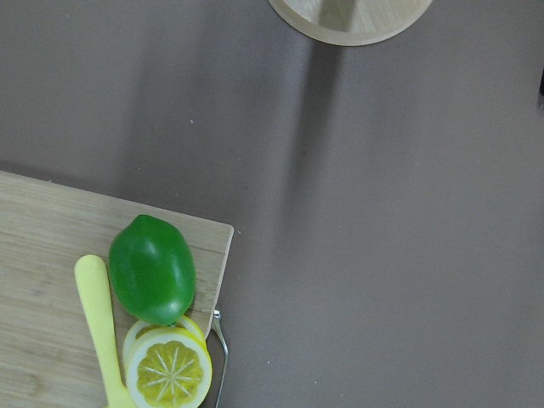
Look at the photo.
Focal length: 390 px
Input: How far is the surface at 74,338 located from the surface at 232,191?
A: 6 in
B: 12 in
Output: A
Input: How much distance separates the camera from the surface at 154,73?
A: 5 in
B: 3 in
C: 8 in
D: 12 in
Output: D
Input: Length of the straight line joining the surface at 331,324 and the surface at 154,73?
A: 9 in
B: 90 in
C: 20 in
D: 42 in
Output: A
Input: Distance of the surface at 232,191 from the lens?
A: 22 in
B: 12 in
C: 7 in
Output: B
Input: What's the z-distance of the surface at 331,324 from the camera?
A: 12 in
B: 6 in
Output: A
Input: How far is the surface at 272,362 from the surface at 359,108?
A: 8 in
B: 4 in
Output: A
